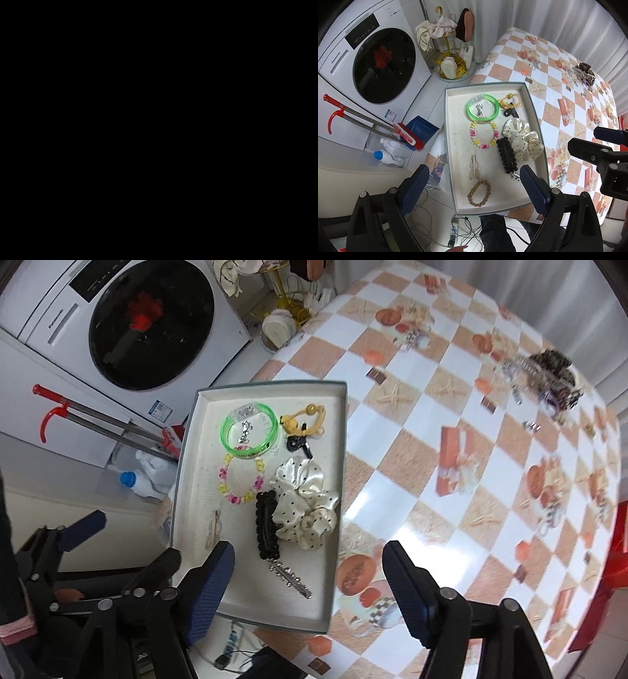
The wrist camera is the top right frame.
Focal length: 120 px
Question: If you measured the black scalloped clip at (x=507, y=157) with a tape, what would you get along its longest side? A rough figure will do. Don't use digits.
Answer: three inches

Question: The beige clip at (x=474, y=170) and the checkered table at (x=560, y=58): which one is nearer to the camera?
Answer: the beige clip

